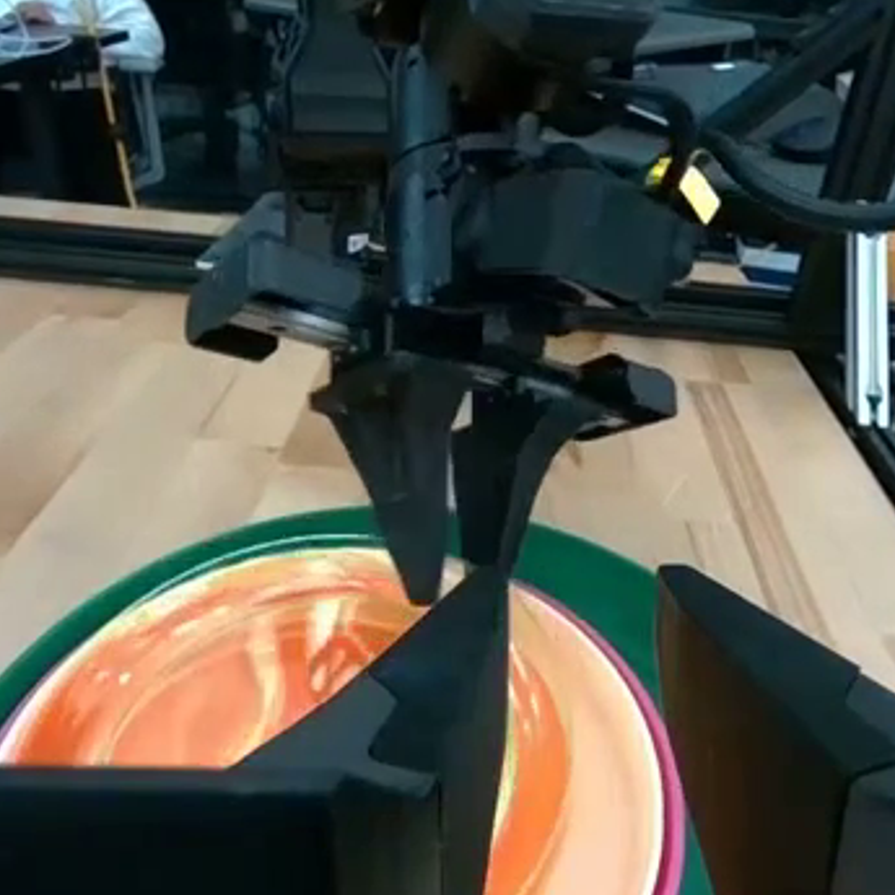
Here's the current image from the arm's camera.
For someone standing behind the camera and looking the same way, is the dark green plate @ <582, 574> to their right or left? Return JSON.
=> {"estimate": "right"}
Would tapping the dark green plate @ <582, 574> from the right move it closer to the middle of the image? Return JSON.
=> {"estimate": "yes"}
